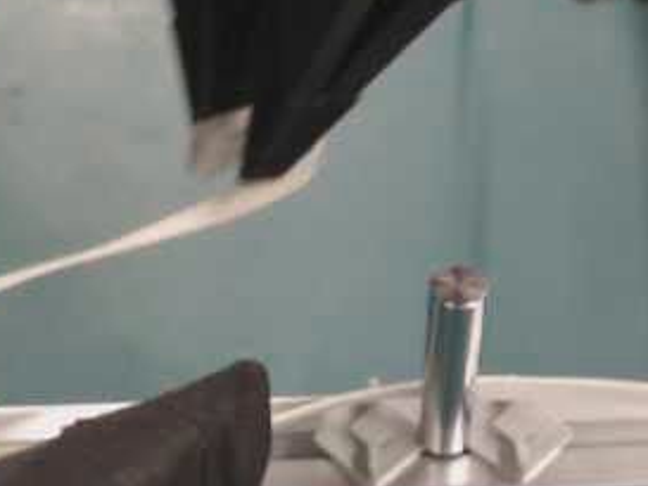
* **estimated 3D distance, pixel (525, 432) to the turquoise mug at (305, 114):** Turquoise mug not found
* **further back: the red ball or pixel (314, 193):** Can't see any red ball
* **pixel of the upright pin:** (452, 363)
